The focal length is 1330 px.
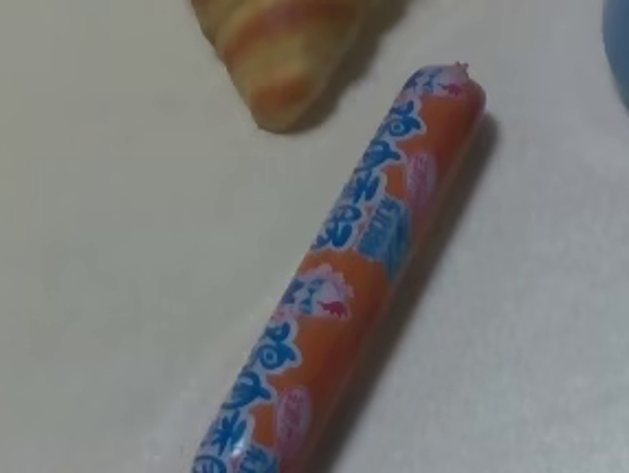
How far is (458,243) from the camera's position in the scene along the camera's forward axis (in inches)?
16.82

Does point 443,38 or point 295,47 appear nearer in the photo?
point 295,47

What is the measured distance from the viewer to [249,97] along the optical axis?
1.469 ft

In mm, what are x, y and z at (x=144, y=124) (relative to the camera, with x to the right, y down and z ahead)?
(-58, -38, 452)

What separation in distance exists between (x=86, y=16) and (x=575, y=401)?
21.9 cm

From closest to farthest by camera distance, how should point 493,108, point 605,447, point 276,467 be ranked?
point 276,467, point 605,447, point 493,108

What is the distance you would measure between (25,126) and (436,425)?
17.3 centimetres

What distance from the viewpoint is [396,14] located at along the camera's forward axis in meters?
0.481

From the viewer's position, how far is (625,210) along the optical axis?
435 mm

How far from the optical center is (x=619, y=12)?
43.2 centimetres

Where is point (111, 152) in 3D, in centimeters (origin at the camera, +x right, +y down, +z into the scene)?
(-6.8, -2.8, 44.6)

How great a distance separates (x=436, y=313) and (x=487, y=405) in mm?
34

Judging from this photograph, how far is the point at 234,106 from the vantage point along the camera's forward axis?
0.457m

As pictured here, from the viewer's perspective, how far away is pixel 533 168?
0.444m

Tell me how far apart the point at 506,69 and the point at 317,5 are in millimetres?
72

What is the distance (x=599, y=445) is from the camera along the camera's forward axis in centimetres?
39.0

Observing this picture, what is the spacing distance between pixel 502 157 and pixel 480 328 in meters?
0.066

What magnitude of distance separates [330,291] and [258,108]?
3.49 inches

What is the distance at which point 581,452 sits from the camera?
389mm

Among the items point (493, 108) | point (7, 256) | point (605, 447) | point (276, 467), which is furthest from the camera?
point (493, 108)

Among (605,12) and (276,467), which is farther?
(605,12)

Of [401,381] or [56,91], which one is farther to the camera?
[56,91]

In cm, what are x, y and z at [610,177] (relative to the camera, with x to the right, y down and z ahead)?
(9.7, -1.9, 44.2)
